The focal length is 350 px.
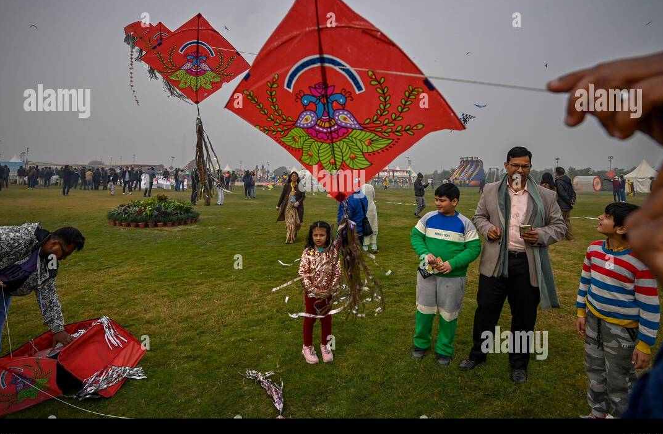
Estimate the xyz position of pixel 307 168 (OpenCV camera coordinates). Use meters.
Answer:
(-0.18, -0.38, 2.67)

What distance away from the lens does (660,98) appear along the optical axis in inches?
31.5

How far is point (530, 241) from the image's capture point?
11.1 feet

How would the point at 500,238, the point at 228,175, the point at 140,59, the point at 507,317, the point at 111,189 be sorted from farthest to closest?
1. the point at 228,175
2. the point at 111,189
3. the point at 140,59
4. the point at 507,317
5. the point at 500,238

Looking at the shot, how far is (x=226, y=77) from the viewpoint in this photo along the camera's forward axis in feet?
21.5

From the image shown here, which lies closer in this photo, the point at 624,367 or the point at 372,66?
the point at 372,66

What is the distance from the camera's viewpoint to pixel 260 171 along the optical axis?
6843 centimetres

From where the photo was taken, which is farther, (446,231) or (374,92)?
(446,231)

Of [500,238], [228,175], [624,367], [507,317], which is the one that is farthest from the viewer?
[228,175]

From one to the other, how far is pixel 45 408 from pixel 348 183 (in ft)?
11.4

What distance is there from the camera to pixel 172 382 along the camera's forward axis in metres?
3.61

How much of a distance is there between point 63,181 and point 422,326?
29.1 m

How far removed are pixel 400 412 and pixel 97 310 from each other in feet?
16.0

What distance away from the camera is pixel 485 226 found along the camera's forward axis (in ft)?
11.9

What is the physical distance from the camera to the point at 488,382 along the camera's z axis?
3.58m

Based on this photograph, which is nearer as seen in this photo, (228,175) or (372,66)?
(372,66)

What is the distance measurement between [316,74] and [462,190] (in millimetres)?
56916

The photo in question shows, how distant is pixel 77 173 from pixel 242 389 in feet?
117

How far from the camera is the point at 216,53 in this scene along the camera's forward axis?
6300mm

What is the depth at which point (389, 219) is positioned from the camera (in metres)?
15.7

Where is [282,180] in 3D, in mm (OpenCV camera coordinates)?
(-6166, -4617, 43838)

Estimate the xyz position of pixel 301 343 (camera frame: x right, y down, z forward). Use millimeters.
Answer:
(-385, 1614, 4461)

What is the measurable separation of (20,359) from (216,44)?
5424 mm
